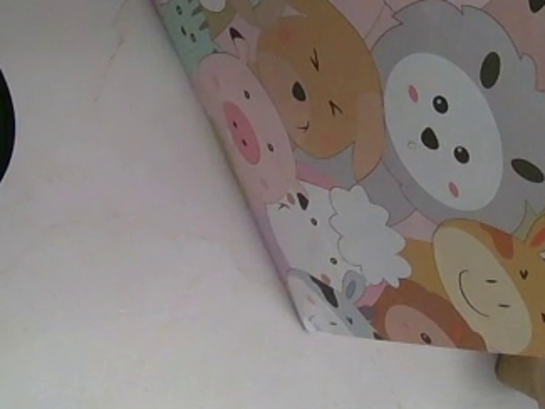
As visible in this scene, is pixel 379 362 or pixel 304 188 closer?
pixel 304 188

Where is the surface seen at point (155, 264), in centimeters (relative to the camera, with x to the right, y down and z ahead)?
(-5.3, 2.7, 29.5)

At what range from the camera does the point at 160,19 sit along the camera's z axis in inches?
12.18

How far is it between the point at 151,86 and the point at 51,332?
119 millimetres

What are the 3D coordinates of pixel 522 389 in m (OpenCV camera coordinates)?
(0.147, 0.110, 0.393)

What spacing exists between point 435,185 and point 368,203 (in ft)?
0.12

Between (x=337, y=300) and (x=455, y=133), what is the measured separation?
0.12 metres

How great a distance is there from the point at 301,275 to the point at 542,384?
152 mm

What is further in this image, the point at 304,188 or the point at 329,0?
the point at 304,188

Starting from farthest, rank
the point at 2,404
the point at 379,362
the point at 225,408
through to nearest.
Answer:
the point at 379,362, the point at 225,408, the point at 2,404

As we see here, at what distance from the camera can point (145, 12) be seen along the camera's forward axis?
30.6 centimetres

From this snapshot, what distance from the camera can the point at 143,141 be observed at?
11.75 inches

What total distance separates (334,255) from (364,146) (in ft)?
0.20

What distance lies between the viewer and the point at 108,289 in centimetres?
28.2

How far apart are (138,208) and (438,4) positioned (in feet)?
0.53

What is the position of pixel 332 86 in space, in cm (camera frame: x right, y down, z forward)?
(2.1, -4.1, 23.4)

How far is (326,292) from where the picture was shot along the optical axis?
0.990ft

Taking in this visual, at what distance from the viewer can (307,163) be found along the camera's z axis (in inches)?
10.48

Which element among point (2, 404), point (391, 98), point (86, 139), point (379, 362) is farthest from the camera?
point (379, 362)

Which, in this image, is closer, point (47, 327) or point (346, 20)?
point (346, 20)

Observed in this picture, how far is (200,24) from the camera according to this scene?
0.28 m

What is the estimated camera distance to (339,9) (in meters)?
0.22

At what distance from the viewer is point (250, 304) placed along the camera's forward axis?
0.32 metres
